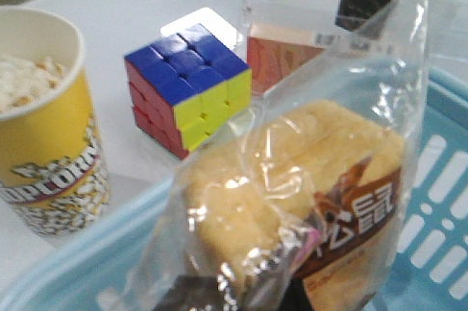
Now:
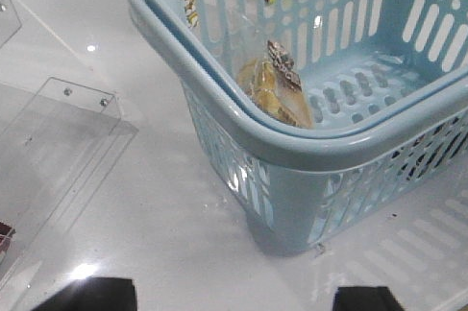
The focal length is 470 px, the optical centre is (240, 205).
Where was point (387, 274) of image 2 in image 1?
out of view
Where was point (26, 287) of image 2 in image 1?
out of view
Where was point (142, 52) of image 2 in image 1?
[32, 262]
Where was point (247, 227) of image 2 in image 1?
out of view
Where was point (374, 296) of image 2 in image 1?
on the gripper
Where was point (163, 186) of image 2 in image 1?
out of view
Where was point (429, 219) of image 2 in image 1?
out of view
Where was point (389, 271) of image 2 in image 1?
out of view
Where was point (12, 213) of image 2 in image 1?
out of view
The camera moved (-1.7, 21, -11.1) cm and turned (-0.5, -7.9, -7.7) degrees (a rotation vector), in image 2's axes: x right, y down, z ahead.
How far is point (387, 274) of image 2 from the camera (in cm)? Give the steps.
Same point in image 1: out of view, so can't triangulate
Depth by eye ≈ 39.7 cm
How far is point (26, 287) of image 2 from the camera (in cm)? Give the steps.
Same point in image 1: out of view, so can't triangulate
Depth by eye ≈ 40.3 cm
